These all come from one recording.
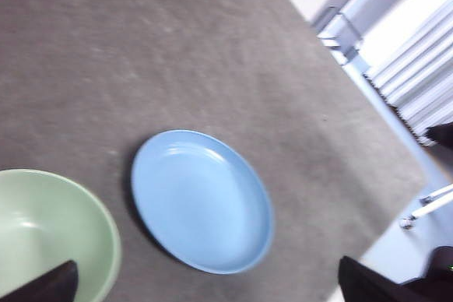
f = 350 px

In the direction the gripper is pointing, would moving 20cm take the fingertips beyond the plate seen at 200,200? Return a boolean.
False
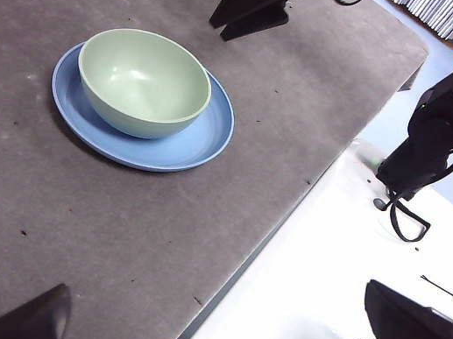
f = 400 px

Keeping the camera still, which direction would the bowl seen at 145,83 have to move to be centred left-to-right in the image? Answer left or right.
right
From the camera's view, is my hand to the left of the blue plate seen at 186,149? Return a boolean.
False
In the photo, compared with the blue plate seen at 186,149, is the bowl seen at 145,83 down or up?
up
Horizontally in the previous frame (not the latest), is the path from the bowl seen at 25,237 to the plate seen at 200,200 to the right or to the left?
right
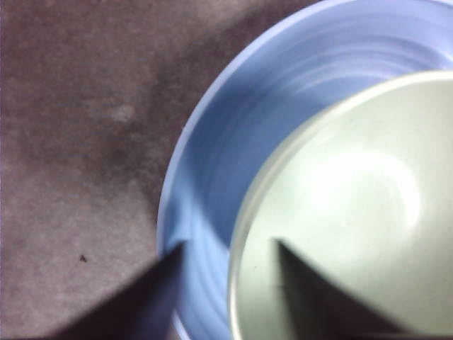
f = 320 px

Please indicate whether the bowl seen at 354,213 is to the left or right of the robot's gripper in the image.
right
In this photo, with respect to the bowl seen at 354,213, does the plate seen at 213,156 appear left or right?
left
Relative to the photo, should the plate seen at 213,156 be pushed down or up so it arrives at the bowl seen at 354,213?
down
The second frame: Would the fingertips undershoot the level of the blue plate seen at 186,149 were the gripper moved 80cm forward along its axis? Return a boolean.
False
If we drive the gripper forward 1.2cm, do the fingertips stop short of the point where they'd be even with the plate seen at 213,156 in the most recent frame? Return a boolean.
True
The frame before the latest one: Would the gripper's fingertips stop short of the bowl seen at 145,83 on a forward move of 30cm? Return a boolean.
True
